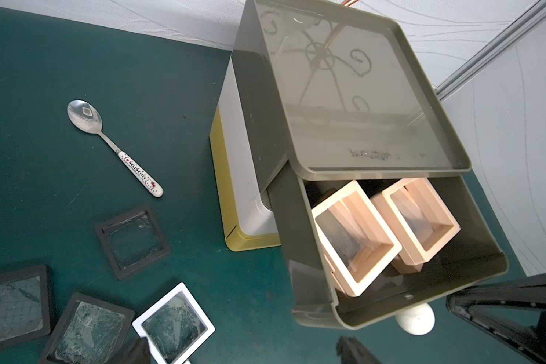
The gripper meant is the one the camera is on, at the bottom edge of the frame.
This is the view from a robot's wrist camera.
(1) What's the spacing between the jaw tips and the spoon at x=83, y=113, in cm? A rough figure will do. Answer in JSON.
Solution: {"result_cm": 38}
